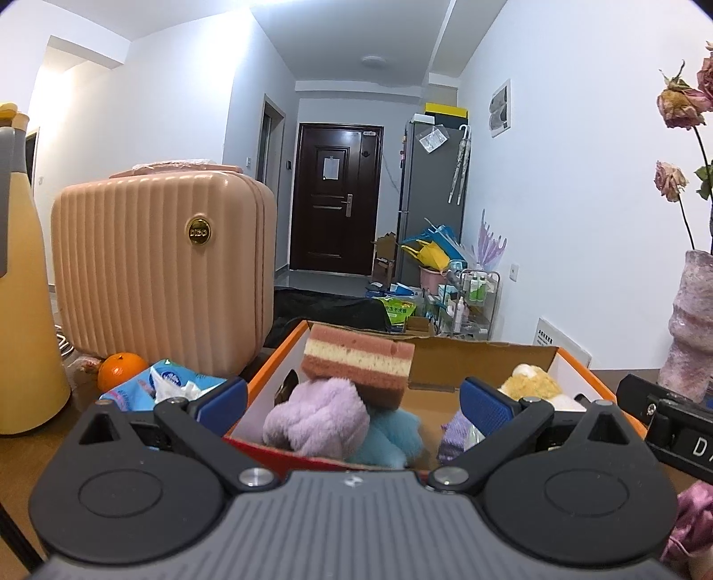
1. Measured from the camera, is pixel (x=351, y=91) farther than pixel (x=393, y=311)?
Yep
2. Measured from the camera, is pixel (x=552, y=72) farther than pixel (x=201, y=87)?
Nope
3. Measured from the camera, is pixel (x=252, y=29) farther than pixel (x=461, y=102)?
Nope
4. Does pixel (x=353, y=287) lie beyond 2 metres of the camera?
Yep
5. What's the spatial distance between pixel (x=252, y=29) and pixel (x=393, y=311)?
~2.78 metres
